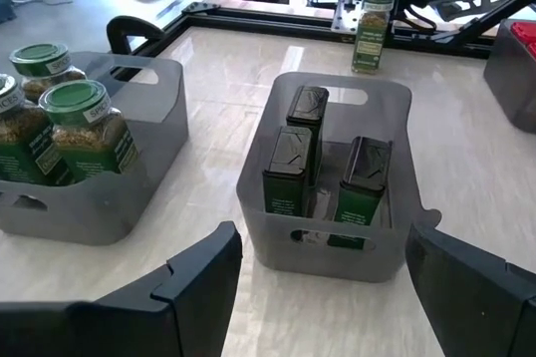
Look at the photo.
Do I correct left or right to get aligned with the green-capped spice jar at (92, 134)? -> Left.
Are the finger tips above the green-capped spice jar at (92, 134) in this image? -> No.
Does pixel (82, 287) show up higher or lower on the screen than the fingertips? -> Lower.
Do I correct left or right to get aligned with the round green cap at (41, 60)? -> Left.
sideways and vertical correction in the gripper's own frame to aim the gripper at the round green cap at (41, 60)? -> Left: 22.6 cm and up: 6.1 cm.
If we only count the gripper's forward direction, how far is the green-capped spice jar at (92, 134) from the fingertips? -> 17.2 cm.
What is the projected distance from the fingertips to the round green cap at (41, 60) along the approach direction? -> 19.6 cm.
